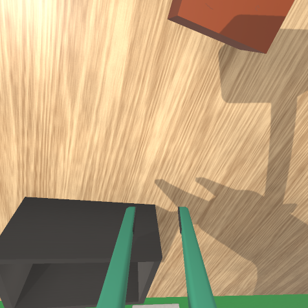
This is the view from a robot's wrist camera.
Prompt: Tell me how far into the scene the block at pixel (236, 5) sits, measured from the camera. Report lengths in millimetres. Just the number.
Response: 92

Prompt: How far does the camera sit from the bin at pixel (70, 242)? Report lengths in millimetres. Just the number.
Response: 155

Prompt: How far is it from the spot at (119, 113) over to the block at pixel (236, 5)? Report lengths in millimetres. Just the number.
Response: 99

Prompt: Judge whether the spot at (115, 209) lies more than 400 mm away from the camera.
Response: no

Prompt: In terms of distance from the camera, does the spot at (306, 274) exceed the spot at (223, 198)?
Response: yes

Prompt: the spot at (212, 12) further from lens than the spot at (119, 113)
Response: no

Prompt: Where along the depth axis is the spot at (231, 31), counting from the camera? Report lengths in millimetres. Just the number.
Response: 98

